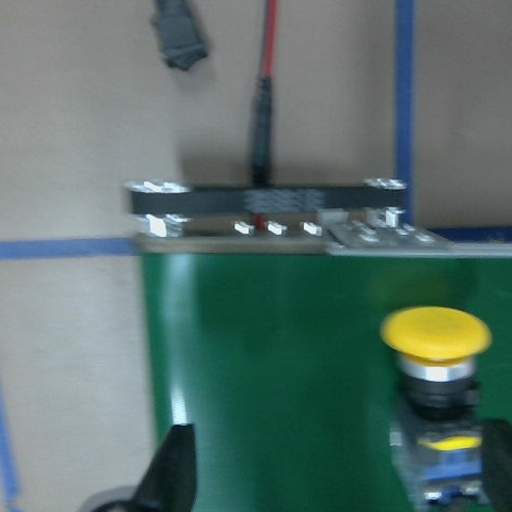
the yellow button at (438,335) measured length ... 4.6 centimeters
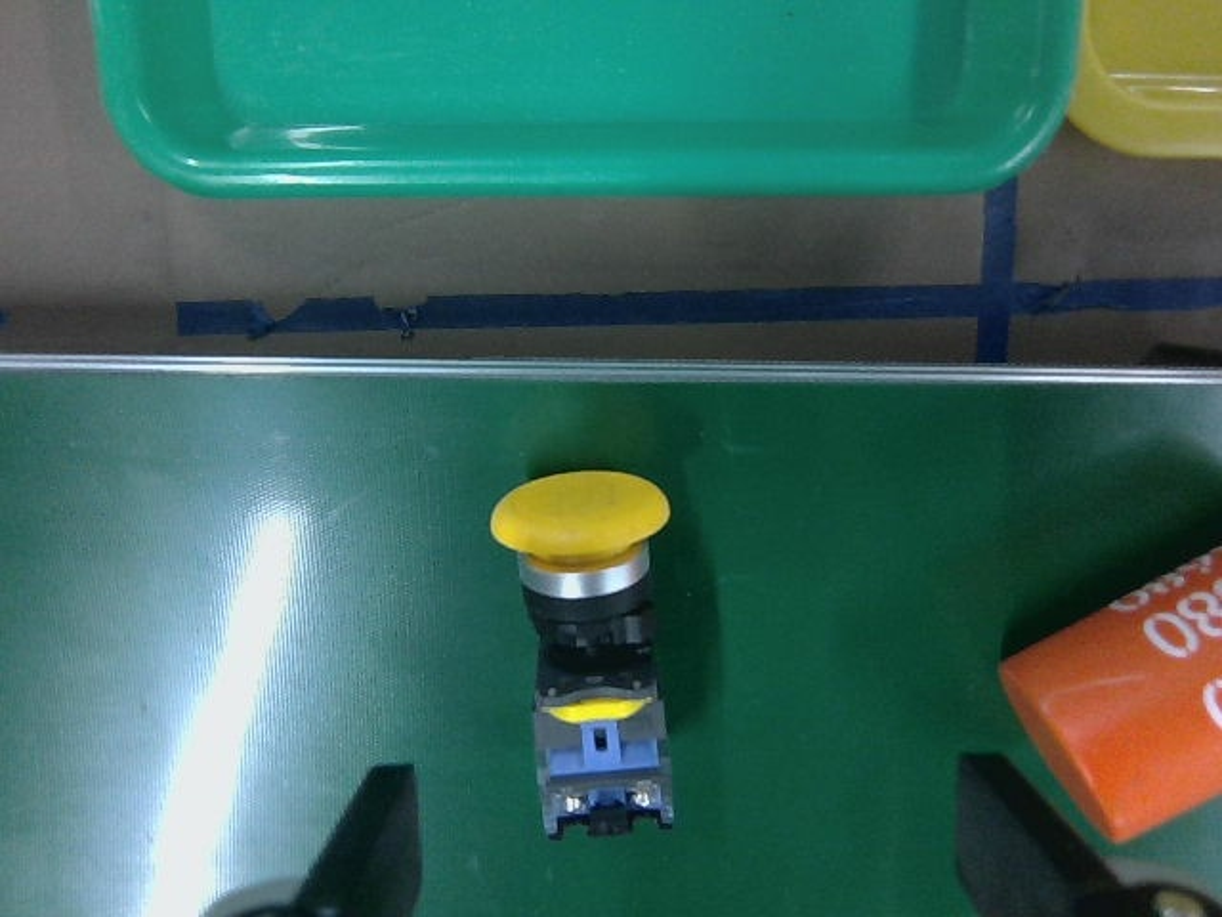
the smooth yellow-capped button at (579,520) measured length ... 4.0 centimeters
